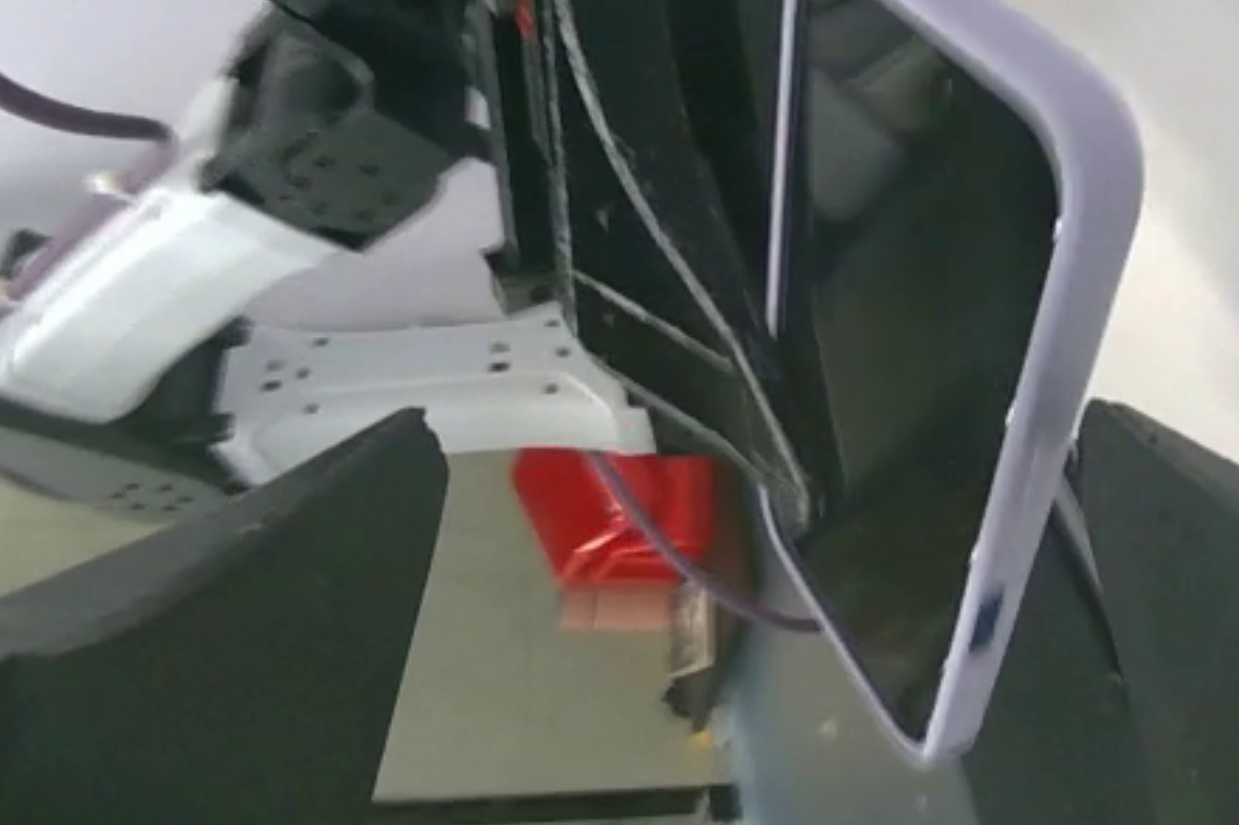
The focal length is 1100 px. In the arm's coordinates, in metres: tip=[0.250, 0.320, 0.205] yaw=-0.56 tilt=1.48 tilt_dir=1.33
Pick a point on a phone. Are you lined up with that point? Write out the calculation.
Phone: pixel (958, 161)
Going straight down, the gripper lands at: (997, 442)
Error right in the image ≈ 0.019 m (measured in the arm's xy plane; from this camera angle, the point appears left of the landing spot)
Error up in the image ≈ 0.034 m
Image right, in the arm's axes = (cos(yaw), sin(yaw)) = (cos(-0.56), sin(-0.56)) = (0.847, -0.531)
Image up, in the arm's axes = (-sin(yaw), cos(yaw)) = (0.531, 0.847)
Move = error right × image right + error up × image up = 0.019 × (0.847, -0.531) + 0.034 × (0.531, 0.847) = (0.034, 0.019) m
Goal = tip + move = (0.250, 0.320) + (0.034, 0.019) = (0.284, 0.339) m
Distance to move = √(0.034² + 0.019²) = 0.039 m
Lined up (within 0.02 m)? 0.039 ≥ 0.02, so no
